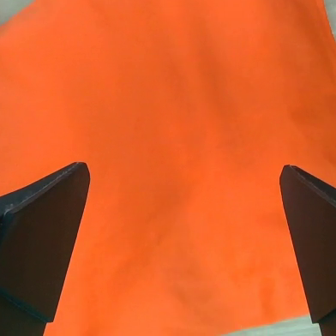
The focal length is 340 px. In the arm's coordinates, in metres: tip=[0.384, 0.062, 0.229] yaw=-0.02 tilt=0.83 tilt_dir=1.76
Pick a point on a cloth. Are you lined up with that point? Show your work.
Cloth: pixel (171, 96)
Spot straight below the gripper: (229, 134)
Gap right in the picture ~ -0.060 m
Gap up in the picture ~ 0.039 m
Picture right, in the arm's axes = (cos(yaw), sin(yaw)) = (cos(-0.02), sin(-0.02)) = (1.000, -0.020)
Picture up, in the arm's axes = (-sin(yaw), cos(yaw)) = (0.020, 1.000)
Move = gap right * picture right + gap up * picture up = -0.060 * (1.000, -0.020) + 0.039 * (0.020, 1.000) = (-0.059, 0.040) m
Goal = tip + move = (0.384, 0.062) + (-0.059, 0.040) = (0.325, 0.102) m
Distance to move = sqrt((-0.059)**2 + 0.040**2) = 0.071 m
Lined up (within 0.02 m)? 0.071 >= 0.02, so no
